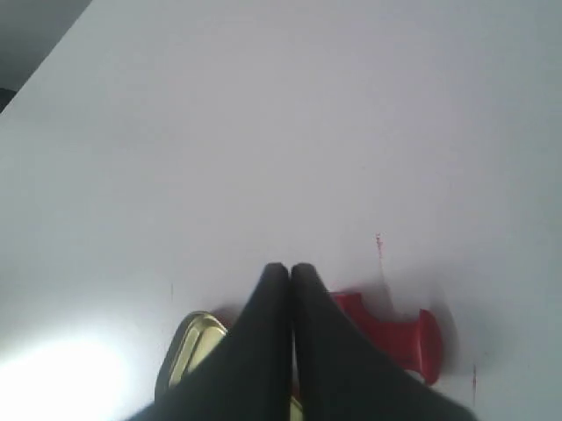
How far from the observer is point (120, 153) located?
1.145 feet

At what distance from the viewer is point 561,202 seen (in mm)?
163

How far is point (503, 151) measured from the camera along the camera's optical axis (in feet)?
0.582

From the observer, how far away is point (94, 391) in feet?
1.059

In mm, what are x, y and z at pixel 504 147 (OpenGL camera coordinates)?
(91, 18, -177)

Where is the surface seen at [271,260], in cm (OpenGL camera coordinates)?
(-0.5, -3.8, -24.0)

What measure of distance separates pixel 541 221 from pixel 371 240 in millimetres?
70

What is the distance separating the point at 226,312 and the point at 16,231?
0.303 m

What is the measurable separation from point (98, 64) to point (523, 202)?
35.9cm

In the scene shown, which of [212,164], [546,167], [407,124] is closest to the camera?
[546,167]

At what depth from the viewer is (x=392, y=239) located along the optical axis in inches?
7.91

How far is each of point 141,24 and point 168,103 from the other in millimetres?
86

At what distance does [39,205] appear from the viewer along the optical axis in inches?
16.51

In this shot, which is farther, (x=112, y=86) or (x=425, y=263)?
(x=112, y=86)

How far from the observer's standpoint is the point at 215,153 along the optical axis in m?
0.281

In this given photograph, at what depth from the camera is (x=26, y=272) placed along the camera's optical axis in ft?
1.365

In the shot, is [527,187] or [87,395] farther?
[87,395]

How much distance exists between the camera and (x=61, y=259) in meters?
0.380

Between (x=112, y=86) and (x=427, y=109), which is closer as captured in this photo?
(x=427, y=109)

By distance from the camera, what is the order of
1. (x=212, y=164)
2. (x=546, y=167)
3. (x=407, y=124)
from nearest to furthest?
1. (x=546, y=167)
2. (x=407, y=124)
3. (x=212, y=164)

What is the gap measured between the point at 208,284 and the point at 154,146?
11.7cm

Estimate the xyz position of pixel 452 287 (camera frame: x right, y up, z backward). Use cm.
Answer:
(7.2, -4.0, -18.2)

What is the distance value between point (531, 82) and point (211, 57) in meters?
0.199
